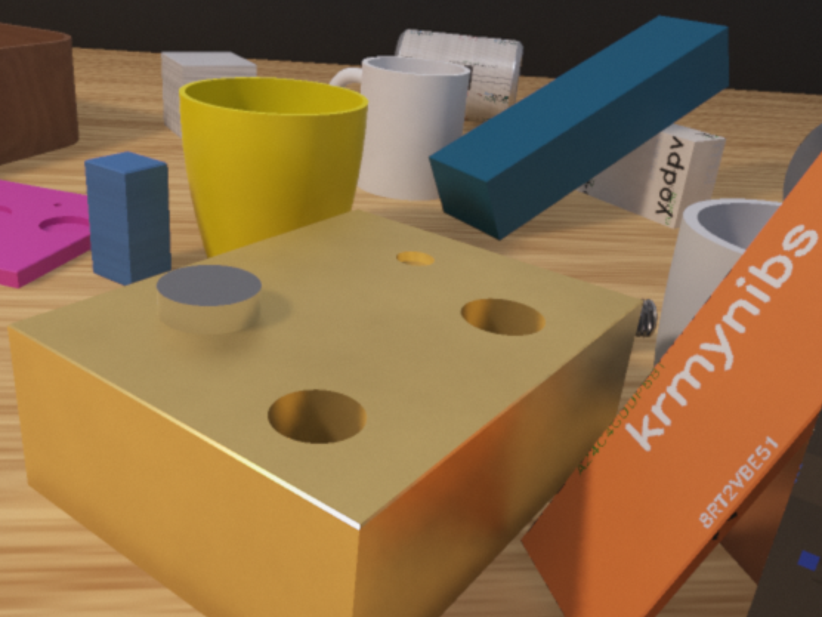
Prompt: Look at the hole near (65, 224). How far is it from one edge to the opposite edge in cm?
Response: 2.5

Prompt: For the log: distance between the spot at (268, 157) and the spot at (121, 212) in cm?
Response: 6.9

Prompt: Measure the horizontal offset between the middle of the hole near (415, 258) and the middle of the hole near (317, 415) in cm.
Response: 10.7

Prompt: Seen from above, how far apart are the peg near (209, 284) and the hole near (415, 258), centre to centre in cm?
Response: 8.1

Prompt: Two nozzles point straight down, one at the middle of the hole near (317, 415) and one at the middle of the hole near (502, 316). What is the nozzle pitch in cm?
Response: 8.0

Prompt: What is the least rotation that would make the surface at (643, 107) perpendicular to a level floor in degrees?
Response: 0

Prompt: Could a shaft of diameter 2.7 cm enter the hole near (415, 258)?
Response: No.

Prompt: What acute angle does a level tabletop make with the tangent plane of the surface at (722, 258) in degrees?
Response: 90

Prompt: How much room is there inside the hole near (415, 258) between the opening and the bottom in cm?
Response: 0.4

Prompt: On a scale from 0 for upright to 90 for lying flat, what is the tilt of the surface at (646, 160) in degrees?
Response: 0

